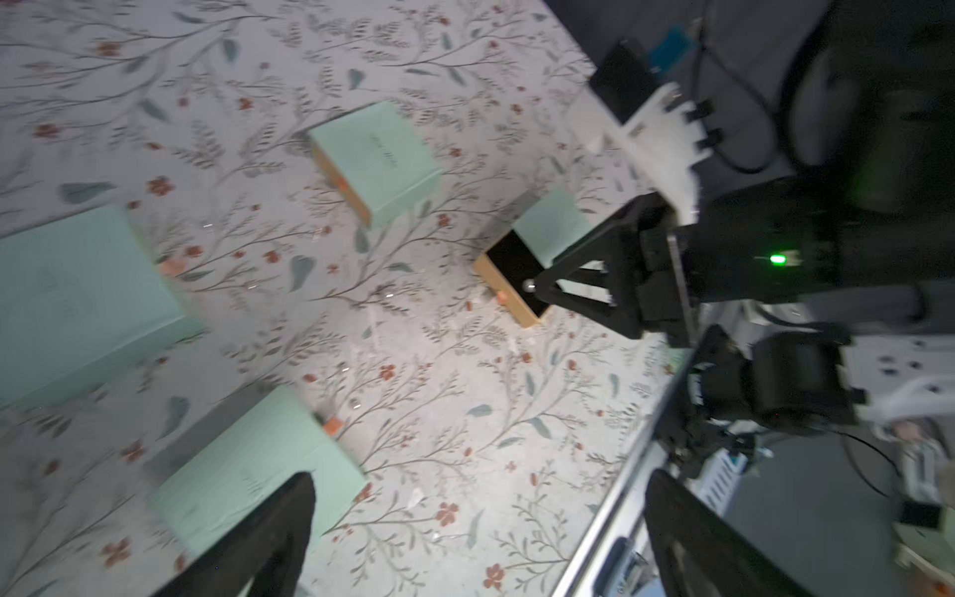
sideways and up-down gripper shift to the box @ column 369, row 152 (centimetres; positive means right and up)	(-10.1, +6.0)
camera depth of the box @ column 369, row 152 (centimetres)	31.6
